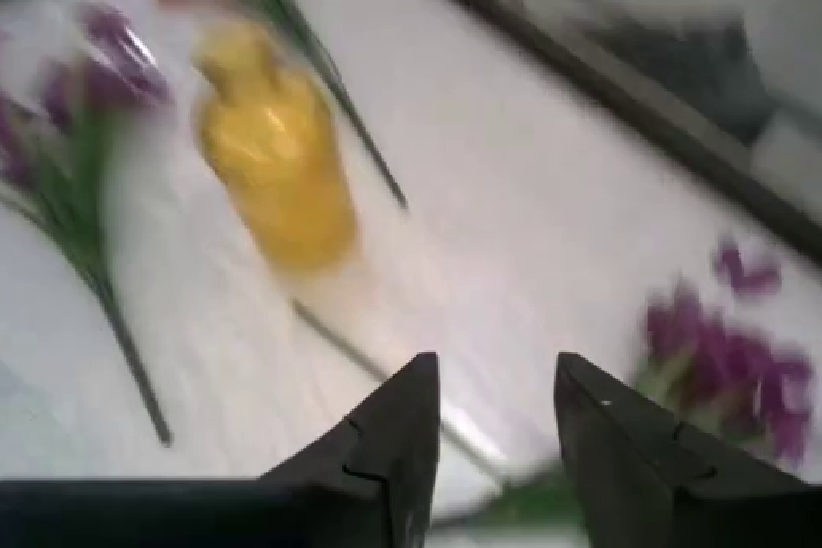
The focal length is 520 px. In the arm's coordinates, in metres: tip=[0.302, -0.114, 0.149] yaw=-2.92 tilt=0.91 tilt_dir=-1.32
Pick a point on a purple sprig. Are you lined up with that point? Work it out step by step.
Purple sprig: pixel (739, 359)
Spot straight below the gripper: (485, 498)
Gap right in the image ≈ 0.135 m
Gap up in the image ≈ 0.067 m
Image right, in the arm's axes = (cos(yaw), sin(yaw)) = (cos(-2.92), sin(-2.92)) = (-0.976, -0.220)
Image up, in the arm's axes = (-sin(yaw), cos(yaw)) = (0.220, -0.976)
Move = gap right * image right + gap up * image up = 0.135 * (-0.976, -0.220) + 0.067 * (0.220, -0.976) = (-0.117, -0.095) m
Goal = tip + move = (0.302, -0.114) + (-0.117, -0.095) = (0.185, -0.209) m
Length of the move = sqrt((-0.117)^2 + (-0.095)^2) = 0.151 m
Lined up (within 0.02 m)? 0.151 >= 0.02, so no
